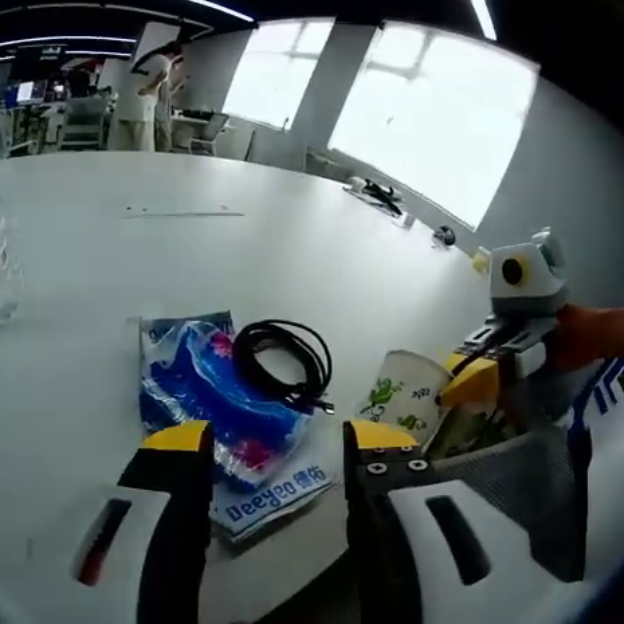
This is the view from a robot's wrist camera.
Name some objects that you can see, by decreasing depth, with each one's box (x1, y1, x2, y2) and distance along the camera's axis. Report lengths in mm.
- office chair: [215, 125, 255, 161], 3185 mm
- office chair: [188, 114, 229, 157], 2697 mm
- office chair: [56, 97, 106, 150], 1932 mm
- black coiled cable: [232, 319, 333, 413], 308 mm
- blue plastic package: [140, 313, 310, 492], 217 mm

